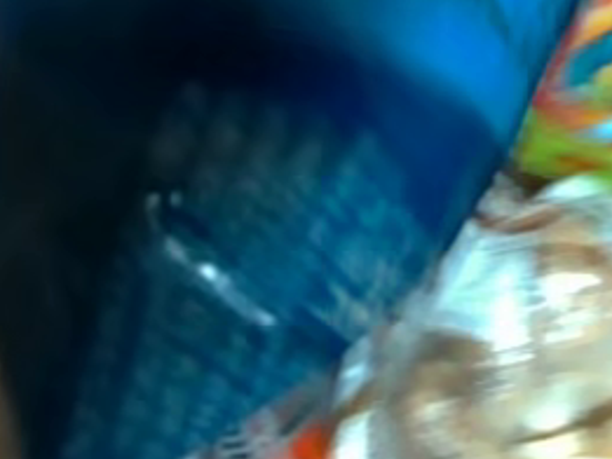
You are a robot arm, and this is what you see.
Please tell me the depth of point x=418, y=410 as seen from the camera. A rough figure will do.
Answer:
about 27 centimeters
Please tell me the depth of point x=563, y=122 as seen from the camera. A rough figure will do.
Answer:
about 24 centimeters
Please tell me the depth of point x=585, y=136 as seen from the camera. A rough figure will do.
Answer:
about 23 centimeters
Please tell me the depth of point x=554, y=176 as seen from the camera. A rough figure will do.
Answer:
about 25 centimeters
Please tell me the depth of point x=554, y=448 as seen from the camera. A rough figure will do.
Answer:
about 27 centimeters
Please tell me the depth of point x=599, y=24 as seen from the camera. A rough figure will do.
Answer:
about 22 centimeters
